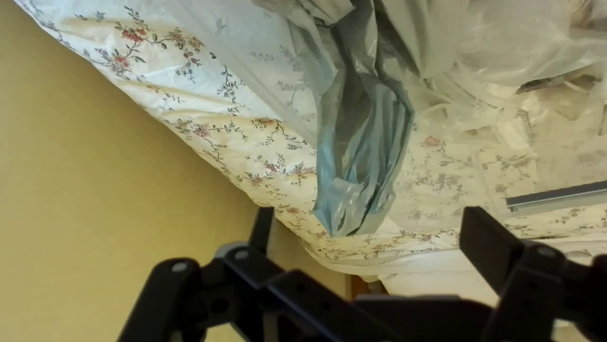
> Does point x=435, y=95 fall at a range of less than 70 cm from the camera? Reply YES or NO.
YES.
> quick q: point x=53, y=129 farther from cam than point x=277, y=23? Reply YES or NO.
YES.
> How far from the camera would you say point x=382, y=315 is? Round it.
9 cm.
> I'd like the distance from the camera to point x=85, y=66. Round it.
67 cm.
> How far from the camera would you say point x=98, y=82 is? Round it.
69 cm.
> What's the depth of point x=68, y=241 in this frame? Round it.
61 cm.
